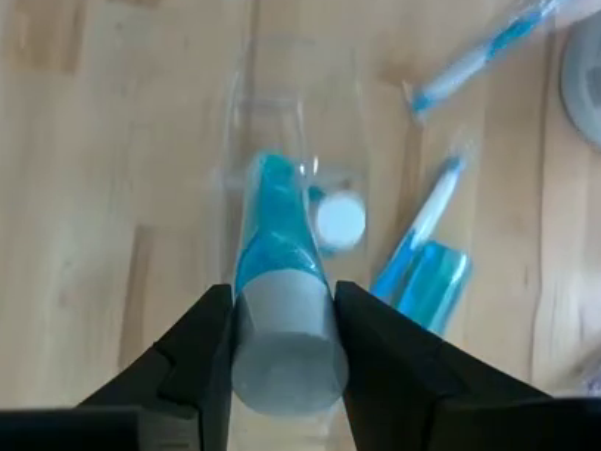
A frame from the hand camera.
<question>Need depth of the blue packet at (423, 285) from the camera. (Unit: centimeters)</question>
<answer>30.7 centimeters</answer>
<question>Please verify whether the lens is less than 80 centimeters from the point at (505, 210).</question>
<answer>Yes</answer>
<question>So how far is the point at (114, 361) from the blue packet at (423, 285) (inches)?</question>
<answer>7.5 inches</answer>
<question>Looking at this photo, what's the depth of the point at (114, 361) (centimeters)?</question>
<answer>26.2 centimeters</answer>
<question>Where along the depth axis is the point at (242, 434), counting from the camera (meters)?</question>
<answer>0.282 meters</answer>
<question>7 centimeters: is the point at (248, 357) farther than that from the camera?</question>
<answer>Yes</answer>
